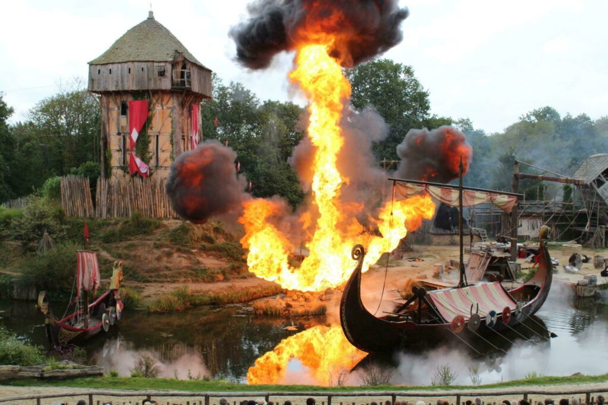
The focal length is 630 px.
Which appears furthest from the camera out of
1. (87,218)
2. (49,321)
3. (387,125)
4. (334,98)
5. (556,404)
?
(387,125)

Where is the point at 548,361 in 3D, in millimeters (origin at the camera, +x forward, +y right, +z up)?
(18922, 7344, -4771)

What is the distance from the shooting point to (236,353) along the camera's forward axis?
2000cm

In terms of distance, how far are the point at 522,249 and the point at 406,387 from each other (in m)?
22.2

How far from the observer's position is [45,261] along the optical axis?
27.6 meters

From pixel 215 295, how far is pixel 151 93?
14.4 metres

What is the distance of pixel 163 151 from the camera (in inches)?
1423

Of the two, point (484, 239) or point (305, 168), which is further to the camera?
point (484, 239)

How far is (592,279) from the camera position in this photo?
27938mm

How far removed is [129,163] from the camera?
36.2m

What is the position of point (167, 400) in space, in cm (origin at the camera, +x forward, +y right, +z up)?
(1231, -267, -387)

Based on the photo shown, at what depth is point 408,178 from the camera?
31125 millimetres

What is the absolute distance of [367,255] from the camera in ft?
83.0

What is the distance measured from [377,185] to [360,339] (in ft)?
66.0

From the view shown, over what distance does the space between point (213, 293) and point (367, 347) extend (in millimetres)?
10435

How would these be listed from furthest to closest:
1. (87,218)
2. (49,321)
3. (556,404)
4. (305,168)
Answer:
(87,218) → (305,168) → (49,321) → (556,404)

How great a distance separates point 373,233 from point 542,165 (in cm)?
2736

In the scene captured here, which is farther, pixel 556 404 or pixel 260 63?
pixel 260 63

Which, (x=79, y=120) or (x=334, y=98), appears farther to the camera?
(x=79, y=120)

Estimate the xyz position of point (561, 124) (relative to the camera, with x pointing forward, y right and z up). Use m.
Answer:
(73.69, 30.05, 9.15)

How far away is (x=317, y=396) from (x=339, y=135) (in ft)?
44.7

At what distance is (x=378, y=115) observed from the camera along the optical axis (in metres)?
45.2

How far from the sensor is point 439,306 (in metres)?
19.2
